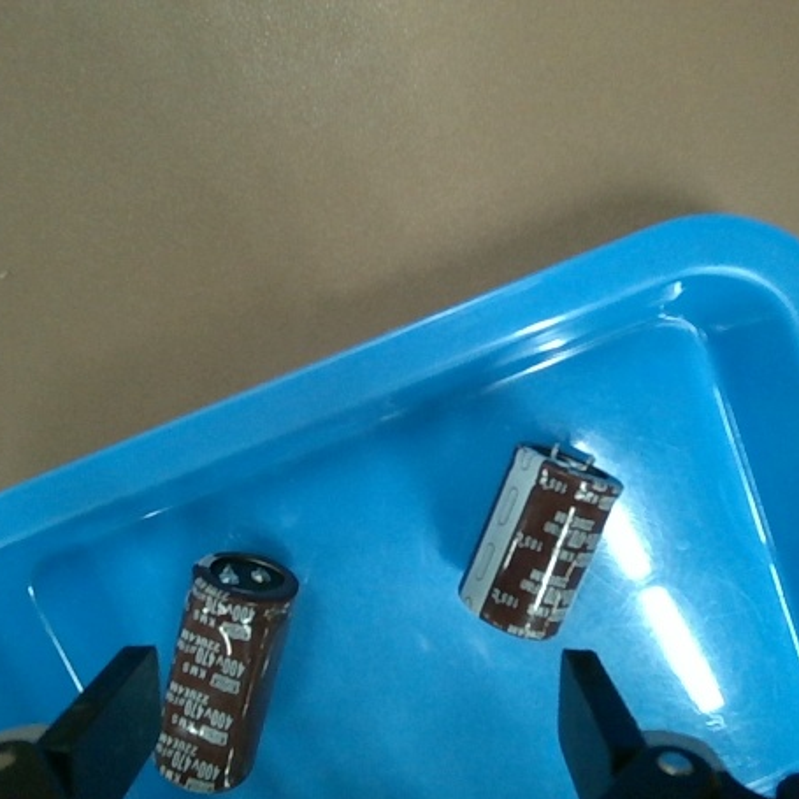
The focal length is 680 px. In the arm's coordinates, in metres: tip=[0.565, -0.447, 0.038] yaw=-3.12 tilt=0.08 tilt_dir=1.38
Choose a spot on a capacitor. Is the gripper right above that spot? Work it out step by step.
Capacitor: at (239, 601)
Spot straight below the gripper: (370, 611)
Gap right in the image ≈ -0.033 m
Gap up in the image ≈ 0.016 m
Image right, in the arm's axes = (cos(yaw), sin(yaw)) = (cos(-3.12), sin(-3.12)) = (-1.000, -0.022)
Image up, in the arm's axes = (-sin(yaw), cos(yaw)) = (0.022, -1.000)
Move = gap right × image right + gap up × image up = -0.033 × (-1.000, -0.022) + 0.016 × (0.022, -1.000) = (0.033, -0.015) m
Target = tip + move = (0.565, -0.447) + (0.033, -0.015) = (0.598, -0.462) m
Length of the move = √(0.033² + (-0.015)²) = 0.036 m
Lined up (within 0.02 m)? 0.036 ≥ 0.02, so no
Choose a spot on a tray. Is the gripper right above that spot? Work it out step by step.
Tray: at (754, 606)
Spot straight below the gripper: (370, 611)
Gap right in the image ≈ 0.115 m
Gap up in the image ≈ 0.001 m
Image right, in the arm's axes = (cos(yaw), sin(yaw)) = (cos(-3.12), sin(-3.12)) = (-1.000, -0.022)
Image up, in the arm's axes = (-sin(yaw), cos(yaw)) = (0.022, -1.000)
Move = gap right × image right + gap up × image up = 0.115 × (-1.000, -0.022) + 0.001 × (0.022, -1.000) = (-0.115, -0.004) m
Target = tip + move = (0.565, -0.447) + (-0.115, -0.004) = (0.450, -0.451) m
Length of the move = √((-0.115)² + (-0.004)²) = 0.115 m
Lined up (within 0.02 m)? 0.115 ≥ 0.02, so no
